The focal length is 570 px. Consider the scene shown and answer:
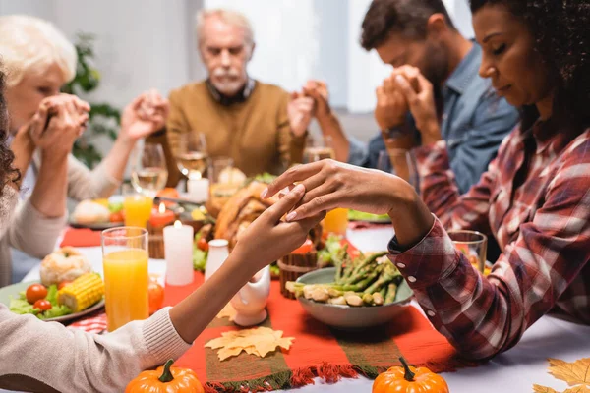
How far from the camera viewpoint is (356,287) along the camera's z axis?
123 cm

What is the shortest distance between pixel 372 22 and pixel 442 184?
0.94 m

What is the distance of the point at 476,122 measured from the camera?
234cm

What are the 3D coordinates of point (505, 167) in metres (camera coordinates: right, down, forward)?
(0.56, -0.08, 1.51)

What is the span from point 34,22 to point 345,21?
9.09 ft

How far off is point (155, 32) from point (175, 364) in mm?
4047

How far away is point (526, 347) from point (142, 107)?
6.77ft

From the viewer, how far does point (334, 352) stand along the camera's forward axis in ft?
3.52

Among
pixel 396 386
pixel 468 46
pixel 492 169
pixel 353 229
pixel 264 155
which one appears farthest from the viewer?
pixel 264 155

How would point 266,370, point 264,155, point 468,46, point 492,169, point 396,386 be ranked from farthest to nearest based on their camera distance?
point 264,155 > point 468,46 > point 492,169 > point 266,370 > point 396,386

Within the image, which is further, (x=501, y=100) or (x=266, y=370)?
(x=501, y=100)

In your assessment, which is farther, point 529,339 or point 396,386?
point 529,339

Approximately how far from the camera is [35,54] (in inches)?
75.4

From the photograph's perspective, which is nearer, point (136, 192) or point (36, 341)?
point (36, 341)

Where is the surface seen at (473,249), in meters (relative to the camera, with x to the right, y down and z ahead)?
(0.42, 0.12, 1.33)

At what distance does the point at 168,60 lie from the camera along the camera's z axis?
4.73 metres

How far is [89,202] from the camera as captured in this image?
2129 millimetres

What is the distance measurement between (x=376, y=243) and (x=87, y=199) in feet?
4.15

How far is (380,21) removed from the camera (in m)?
2.46

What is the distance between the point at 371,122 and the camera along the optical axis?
14.6 feet

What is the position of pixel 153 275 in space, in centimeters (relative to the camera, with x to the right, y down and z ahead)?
(-37, 21, 148)

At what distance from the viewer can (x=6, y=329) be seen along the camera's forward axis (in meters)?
0.88

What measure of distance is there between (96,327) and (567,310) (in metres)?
1.02
